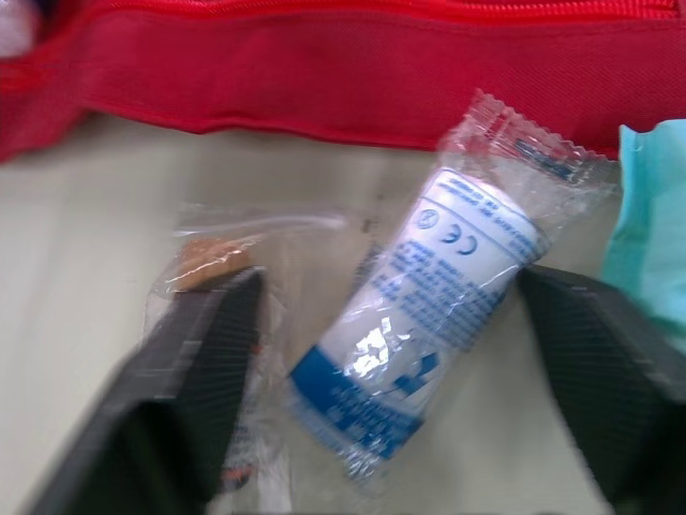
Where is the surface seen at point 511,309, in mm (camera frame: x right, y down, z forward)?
(41, 13, 100)

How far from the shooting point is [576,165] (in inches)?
3.96

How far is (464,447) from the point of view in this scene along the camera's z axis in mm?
93

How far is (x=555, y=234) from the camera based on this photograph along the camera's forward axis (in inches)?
4.01

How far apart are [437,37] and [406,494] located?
112 mm

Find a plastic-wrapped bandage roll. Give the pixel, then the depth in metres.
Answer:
[429, 311], 0.092 metres

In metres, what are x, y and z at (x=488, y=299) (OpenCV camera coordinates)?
(0.033, 0.010, 0.094)

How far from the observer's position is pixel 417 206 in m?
0.097

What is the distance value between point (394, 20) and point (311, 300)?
7.7cm

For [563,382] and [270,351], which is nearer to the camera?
[563,382]

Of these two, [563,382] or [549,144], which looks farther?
[549,144]

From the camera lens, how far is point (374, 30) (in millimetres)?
111

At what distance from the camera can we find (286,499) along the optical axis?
0.095m

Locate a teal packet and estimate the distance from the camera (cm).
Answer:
(649, 237), 8.2 cm

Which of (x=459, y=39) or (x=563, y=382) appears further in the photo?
(x=459, y=39)

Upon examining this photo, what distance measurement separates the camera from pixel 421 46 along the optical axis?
0.359ft

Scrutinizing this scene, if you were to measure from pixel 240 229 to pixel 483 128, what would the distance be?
0.229 ft

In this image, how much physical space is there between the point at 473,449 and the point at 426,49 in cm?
9.9

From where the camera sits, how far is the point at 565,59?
102mm
